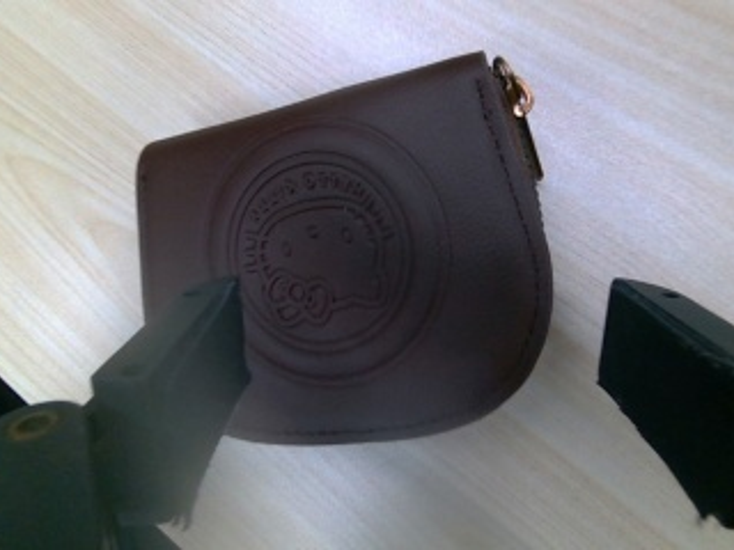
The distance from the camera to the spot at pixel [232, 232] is 129 millimetres.
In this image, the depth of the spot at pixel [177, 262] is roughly 135 millimetres.
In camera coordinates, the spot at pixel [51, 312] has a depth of 180 millimetres.
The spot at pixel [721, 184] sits 124 millimetres from the camera.
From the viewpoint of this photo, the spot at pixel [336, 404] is 125 millimetres away.
